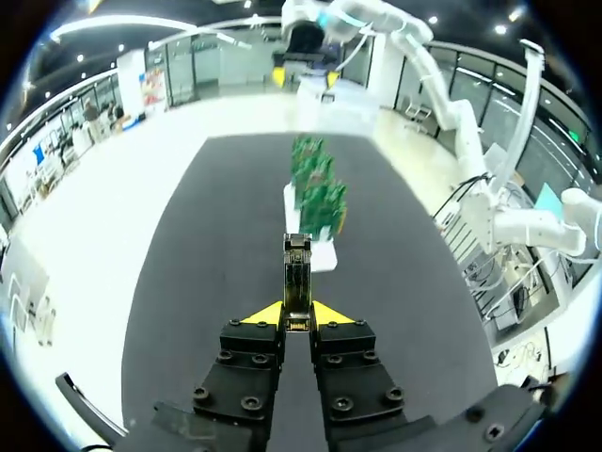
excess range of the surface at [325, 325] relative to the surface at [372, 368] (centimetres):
3
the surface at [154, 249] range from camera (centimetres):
33
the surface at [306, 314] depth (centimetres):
12
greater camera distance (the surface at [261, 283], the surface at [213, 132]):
surface at [213, 132]
